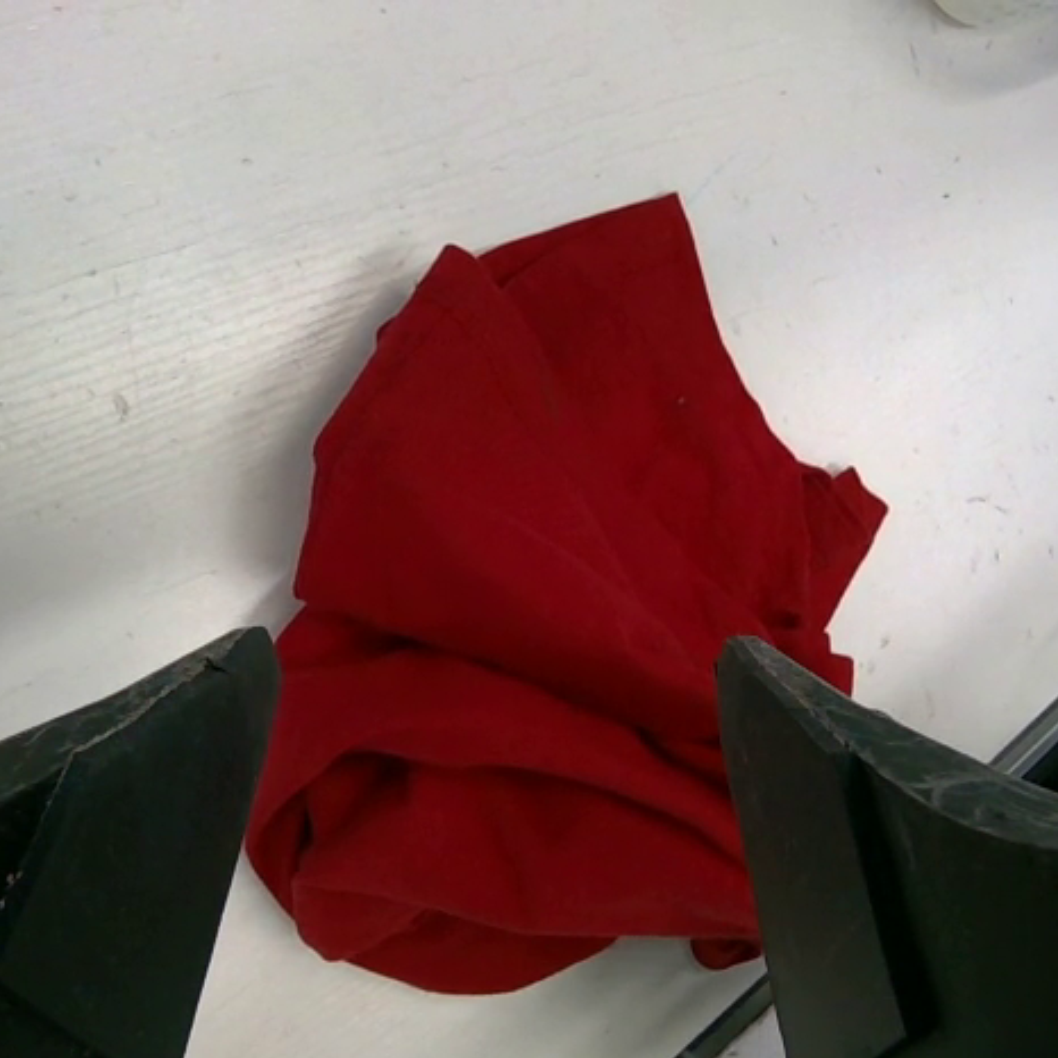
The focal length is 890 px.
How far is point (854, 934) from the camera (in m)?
0.087
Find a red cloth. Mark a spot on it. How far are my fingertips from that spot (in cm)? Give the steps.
Where the fingertips would meet: at (491, 653), depth ~ 14.9 cm
Red cloth: at (564, 505), depth ~ 28.2 cm
Ahead = object depth - fingertip depth = 28.2 - 14.9 = 13.3 cm
Right of the fingertips ~ 1.8 cm
Down from the fingertips ~ -3.2 cm
Distance = sqrt(ahead**2 + right**2 + down**2) = sqrt(13.3**2 + 1.8**2 + (-3.2)**2) = 13.8 cm
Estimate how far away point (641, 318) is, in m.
0.366
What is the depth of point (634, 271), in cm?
36.5
